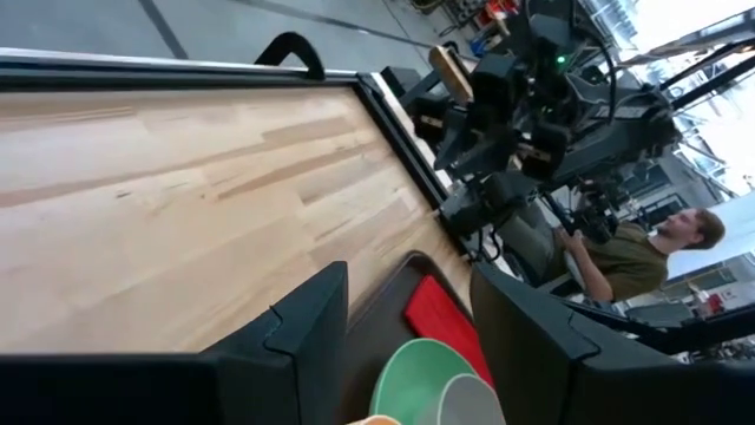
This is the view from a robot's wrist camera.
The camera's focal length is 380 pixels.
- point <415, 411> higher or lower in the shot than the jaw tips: lower
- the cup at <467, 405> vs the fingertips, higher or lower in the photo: lower
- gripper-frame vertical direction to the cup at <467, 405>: down
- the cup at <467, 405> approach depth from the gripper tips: 10.0 in
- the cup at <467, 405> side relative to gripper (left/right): right
